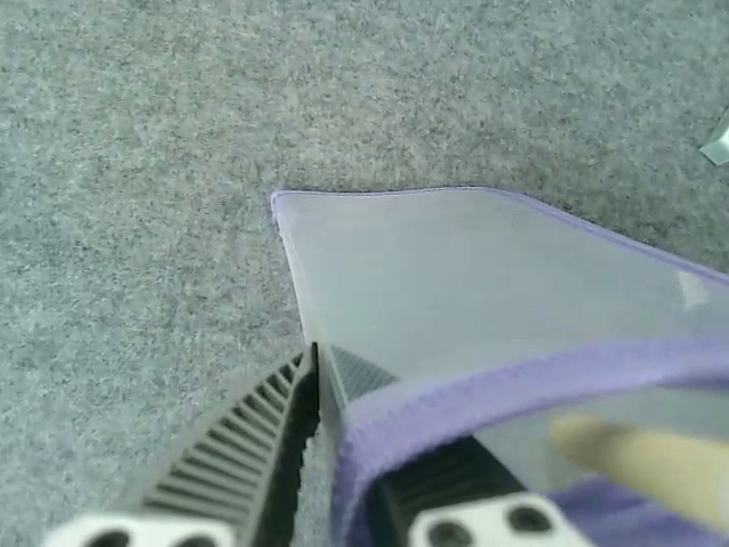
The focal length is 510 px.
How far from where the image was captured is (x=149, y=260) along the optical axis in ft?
0.880

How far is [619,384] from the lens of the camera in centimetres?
10.2

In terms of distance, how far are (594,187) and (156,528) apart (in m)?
0.296

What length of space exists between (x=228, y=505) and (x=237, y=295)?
0.650 feet

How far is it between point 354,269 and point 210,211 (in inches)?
3.84

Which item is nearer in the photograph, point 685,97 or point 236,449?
point 236,449

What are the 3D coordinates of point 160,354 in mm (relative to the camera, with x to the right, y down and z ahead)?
(-103, 41, 264)

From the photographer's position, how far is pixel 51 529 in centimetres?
24.8

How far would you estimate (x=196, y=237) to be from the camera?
0.272 meters

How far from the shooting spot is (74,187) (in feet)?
0.879

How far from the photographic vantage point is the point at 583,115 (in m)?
0.308

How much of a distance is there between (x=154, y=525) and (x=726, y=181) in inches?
14.15

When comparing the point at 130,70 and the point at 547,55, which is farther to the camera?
the point at 547,55

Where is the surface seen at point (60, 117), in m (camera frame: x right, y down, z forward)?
(-0.159, -0.082, 0.272)

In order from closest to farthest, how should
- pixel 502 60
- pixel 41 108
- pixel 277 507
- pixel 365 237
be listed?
pixel 277 507, pixel 365 237, pixel 41 108, pixel 502 60

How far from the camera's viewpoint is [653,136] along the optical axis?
0.311 m

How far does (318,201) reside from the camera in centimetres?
27.9
